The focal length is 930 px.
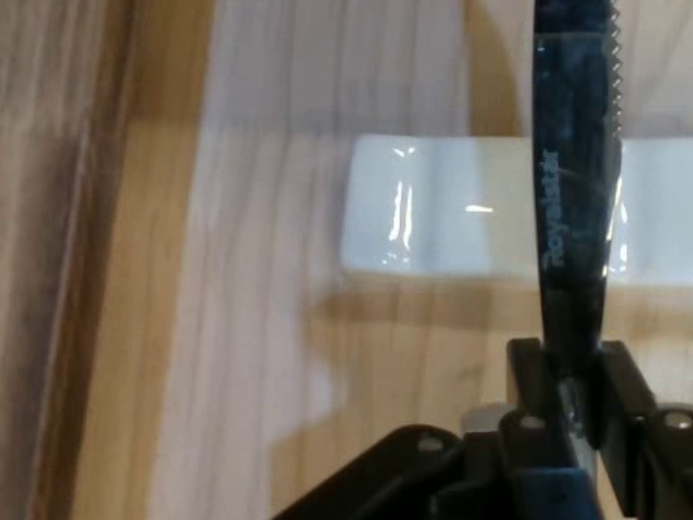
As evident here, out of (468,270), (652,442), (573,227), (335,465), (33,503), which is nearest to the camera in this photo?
(652,442)

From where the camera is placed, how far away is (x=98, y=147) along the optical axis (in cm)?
20.1

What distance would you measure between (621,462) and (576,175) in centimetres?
5.1

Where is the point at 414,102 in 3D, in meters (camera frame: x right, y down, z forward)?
(0.022, -0.050, 0.295)

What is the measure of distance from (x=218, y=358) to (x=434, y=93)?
0.358 ft

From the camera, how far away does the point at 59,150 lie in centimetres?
19.8

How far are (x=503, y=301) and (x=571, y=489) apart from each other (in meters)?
0.173

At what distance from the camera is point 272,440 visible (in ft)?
0.972

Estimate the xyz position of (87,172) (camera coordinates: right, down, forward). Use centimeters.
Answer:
(-5.4, -1.8, 19.8)

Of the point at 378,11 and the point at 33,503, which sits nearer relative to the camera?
the point at 33,503

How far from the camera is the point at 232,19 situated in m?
0.311

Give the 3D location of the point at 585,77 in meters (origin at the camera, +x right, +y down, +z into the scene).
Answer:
(0.042, -0.032, 0.161)

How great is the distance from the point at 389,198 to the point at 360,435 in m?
0.075

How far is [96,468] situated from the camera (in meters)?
0.308

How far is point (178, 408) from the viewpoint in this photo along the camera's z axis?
30.4 centimetres

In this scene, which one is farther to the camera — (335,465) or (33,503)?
(335,465)

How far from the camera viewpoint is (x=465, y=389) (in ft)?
0.931

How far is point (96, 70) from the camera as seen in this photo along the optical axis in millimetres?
198

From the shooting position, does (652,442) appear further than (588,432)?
No

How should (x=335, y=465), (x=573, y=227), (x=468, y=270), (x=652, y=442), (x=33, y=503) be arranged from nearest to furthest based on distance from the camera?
(x=652, y=442)
(x=573, y=227)
(x=33, y=503)
(x=468, y=270)
(x=335, y=465)

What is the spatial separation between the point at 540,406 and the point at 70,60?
0.121 m

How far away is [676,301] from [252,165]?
13.9 cm

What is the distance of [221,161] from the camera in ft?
1.009
